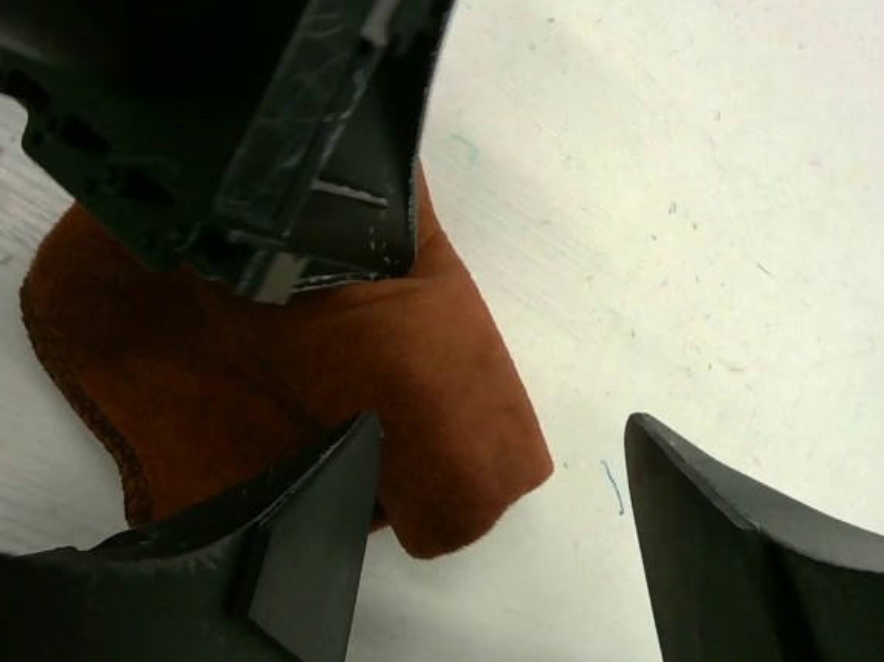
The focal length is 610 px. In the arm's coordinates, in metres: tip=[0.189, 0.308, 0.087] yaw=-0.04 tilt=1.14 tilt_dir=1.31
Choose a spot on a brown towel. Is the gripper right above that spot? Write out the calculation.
Brown towel: pixel (202, 384)
Going straight down, the gripper lands at: (473, 434)
Offset right in the picture ≈ -0.070 m
Offset up in the picture ≈ 0.015 m
Picture right, in the arm's axes = (cos(yaw), sin(yaw)) = (cos(-0.04), sin(-0.04)) = (0.999, -0.040)
Picture up, in the arm's axes = (-sin(yaw), cos(yaw)) = (0.040, 0.999)
Move = offset right * picture right + offset up * picture up = -0.070 * (0.999, -0.040) + 0.015 * (0.040, 0.999) = (-0.069, 0.018) m
New position = tip + move = (0.189, 0.308) + (-0.069, 0.018) = (0.120, 0.326) m
Distance to move = sqrt((-0.069)^2 + 0.018^2) = 0.071 m
Lined up (within 0.02 m)? 0.071 >= 0.02, so no
